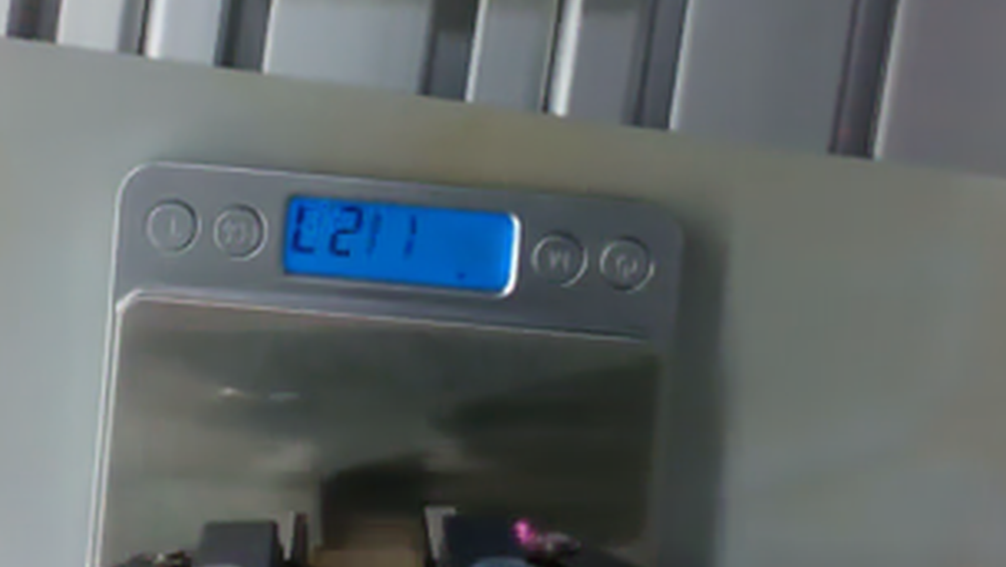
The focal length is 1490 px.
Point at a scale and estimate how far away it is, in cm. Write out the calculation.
Position in the image: (394, 337)
Opposite edges: (109, 362), (659, 405)
Apparent size = sqrt((659 - 109)**2 + (405 - 362)**2) = 552 px
Physical size ~ 10.1 cm
Depth = focal length * physical size / apparent size = 1490 * 10.1 / 552 = 27.3 cm
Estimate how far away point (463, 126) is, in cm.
28.0
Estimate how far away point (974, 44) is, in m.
0.284
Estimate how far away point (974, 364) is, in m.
0.285
